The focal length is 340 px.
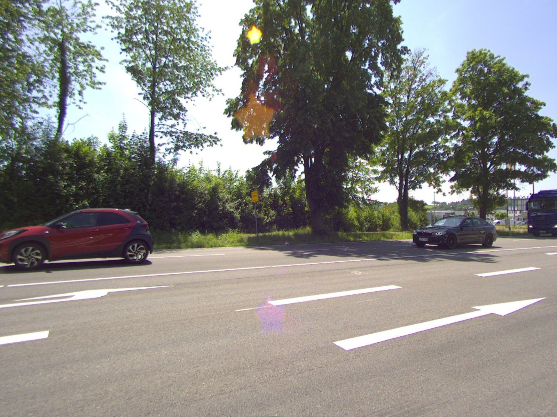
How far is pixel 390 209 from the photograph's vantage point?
45529 millimetres

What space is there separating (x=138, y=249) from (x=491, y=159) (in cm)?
3480

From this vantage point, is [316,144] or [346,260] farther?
[316,144]

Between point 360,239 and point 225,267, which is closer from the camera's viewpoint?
point 225,267

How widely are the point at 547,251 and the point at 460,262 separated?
21.0 ft

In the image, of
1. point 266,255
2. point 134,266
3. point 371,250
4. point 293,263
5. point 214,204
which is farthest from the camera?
point 214,204

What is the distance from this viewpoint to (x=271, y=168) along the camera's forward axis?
22.3 metres

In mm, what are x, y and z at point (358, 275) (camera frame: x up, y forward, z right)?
(-1501, 7952, 1855)

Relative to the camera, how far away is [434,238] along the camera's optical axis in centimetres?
1654

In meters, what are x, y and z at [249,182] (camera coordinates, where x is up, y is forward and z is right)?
(1.60, 22.30, -1.90)

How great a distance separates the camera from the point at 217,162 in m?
25.8

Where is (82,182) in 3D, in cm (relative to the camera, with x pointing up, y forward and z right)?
(133, 1860, -1069)

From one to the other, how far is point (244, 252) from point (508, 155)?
1280 inches

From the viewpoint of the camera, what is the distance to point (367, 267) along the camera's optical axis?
9.13 meters

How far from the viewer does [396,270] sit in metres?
8.61

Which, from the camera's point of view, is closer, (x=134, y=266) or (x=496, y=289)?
(x=496, y=289)

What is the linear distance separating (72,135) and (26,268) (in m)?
14.1

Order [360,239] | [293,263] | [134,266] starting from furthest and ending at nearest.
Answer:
[360,239], [293,263], [134,266]

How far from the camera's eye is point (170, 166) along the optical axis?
21.3m

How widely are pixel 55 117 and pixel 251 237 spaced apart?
13381mm

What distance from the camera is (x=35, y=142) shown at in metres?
18.4

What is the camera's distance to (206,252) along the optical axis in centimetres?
1245

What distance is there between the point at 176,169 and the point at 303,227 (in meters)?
9.31
